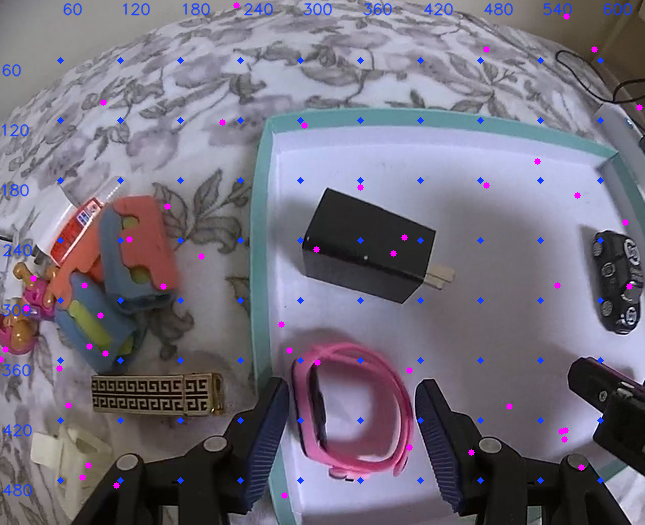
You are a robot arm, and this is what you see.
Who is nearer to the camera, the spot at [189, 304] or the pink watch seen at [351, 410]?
The closer one is the pink watch seen at [351, 410].
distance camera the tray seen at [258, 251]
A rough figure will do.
The tray seen at [258, 251] sits about 14 cm away.
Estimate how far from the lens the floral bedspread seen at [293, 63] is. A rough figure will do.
23 cm, roughly.
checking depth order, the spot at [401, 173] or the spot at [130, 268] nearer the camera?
the spot at [130, 268]
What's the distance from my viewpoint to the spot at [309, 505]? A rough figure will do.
The spot at [309, 505] sits about 11 cm away.
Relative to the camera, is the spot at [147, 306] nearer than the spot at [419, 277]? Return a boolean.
False
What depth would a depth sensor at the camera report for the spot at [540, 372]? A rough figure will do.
It's about 13 cm away.
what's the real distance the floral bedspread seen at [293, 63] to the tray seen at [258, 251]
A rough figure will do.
I'd say 19 cm.
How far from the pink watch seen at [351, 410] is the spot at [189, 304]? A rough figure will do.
Estimated: 10 cm.
